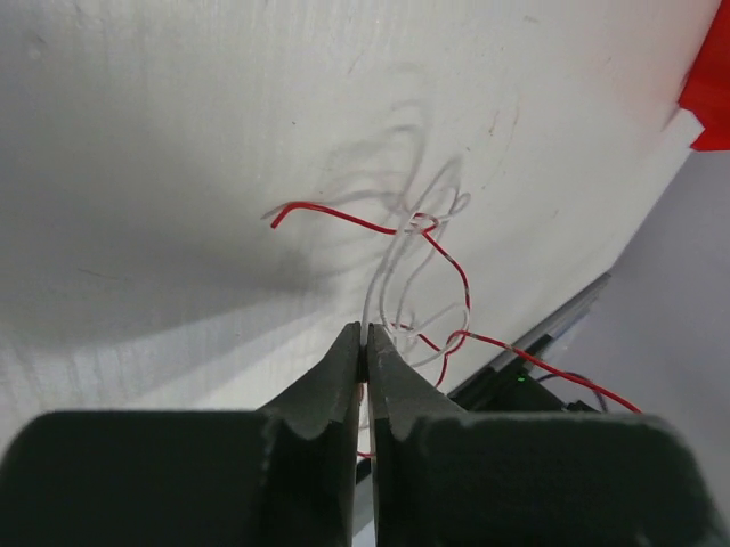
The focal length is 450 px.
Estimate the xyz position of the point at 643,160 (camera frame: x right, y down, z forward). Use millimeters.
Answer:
(232, -101, 372)

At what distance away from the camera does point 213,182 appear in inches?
3.65

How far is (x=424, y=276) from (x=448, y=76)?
0.09 m

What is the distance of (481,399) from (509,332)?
88 millimetres

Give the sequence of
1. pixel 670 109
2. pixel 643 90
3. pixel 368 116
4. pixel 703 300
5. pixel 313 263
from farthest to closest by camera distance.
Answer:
pixel 703 300
pixel 670 109
pixel 643 90
pixel 313 263
pixel 368 116

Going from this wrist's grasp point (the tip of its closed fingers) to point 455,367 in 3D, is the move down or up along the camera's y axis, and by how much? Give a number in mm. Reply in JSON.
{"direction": "down", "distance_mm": 48}

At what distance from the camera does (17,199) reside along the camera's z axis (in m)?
0.07

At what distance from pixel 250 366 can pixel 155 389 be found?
31 mm

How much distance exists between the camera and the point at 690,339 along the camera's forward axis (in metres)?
0.63

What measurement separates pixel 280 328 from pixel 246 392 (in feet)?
0.09

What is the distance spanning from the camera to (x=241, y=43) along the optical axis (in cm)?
7.9

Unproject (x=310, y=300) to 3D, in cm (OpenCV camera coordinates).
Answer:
(-1.8, 0.6, 14.5)

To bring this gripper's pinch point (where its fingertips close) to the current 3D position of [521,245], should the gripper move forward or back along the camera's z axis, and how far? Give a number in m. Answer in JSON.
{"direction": "forward", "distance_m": 0.123}

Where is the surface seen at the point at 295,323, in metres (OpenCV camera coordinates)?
(-0.023, 0.014, 0.146)

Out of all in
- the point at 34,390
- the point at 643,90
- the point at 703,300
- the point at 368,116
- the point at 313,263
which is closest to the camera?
the point at 34,390

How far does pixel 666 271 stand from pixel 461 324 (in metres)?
0.50

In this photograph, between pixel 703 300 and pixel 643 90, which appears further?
pixel 703 300

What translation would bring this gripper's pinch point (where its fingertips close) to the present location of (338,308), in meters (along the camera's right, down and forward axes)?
(-0.009, -0.007, 0.010)

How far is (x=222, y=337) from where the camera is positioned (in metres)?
0.12

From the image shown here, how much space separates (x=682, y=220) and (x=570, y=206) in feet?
1.36

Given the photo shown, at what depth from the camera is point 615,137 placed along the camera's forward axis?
27.6cm

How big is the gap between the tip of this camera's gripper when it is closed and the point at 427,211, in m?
0.05

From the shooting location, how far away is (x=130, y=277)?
0.09 metres

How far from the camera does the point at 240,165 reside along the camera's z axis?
95 millimetres

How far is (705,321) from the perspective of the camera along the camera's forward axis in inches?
24.13

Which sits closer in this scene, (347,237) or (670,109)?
(347,237)

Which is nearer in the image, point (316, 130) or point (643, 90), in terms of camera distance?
point (316, 130)
